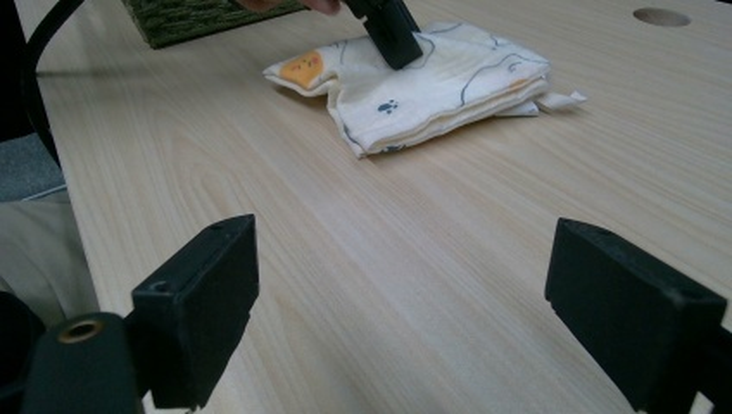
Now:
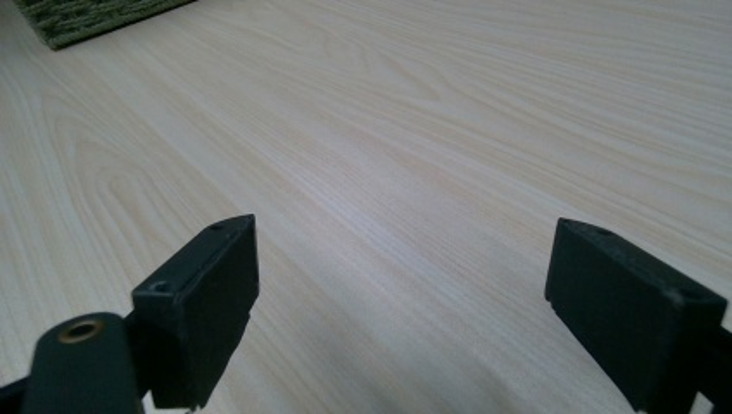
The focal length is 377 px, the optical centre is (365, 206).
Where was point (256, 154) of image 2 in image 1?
[333, 170]
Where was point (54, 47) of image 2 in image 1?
[154, 46]
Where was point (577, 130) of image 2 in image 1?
[637, 187]
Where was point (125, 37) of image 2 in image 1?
[215, 42]
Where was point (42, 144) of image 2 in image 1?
[143, 134]
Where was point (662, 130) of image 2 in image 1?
[723, 198]
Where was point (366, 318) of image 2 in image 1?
[429, 335]
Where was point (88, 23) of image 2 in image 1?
[187, 27]
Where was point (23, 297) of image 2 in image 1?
[130, 271]
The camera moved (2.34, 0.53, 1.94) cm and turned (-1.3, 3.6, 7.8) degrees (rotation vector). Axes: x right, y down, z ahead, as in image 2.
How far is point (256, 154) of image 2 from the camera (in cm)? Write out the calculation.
Same point in image 1: (333, 170)
Lens distortion: small
With the camera's turn undone = (333, 170) rotated by (1.3, -3.6, -7.8) degrees = (304, 167)
Disparity in x = 304 - 256 = 48 px
Pixels from centre = 304 - 365 = -61 px
Depth = (focal length × move right - pixels from centre × move ahead) / disparity = (377 × 2.34 - (-61) × 1.94) / 48 = (882.18 - (-118.34)) / 48 = 1000.52 / 48 = 20.8 cm
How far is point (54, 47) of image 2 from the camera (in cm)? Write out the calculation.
Same point in image 1: (154, 46)
Lens distortion: small
With the camera's turn undone = (154, 46) rotated by (1.3, -3.6, -7.8) degrees = (98, 63)
Disparity in x = 98 - 54 = 44 px
Pixels from centre = 98 - 365 = -267 px
Depth = (focal length × move right - pixels from centre × move ahead) / disparity = (377 × 2.34 - (-267) × 1.94) / 44 = (882.18 - (-517.98)) / 44 = 1400.16 / 44 = 31.8 cm
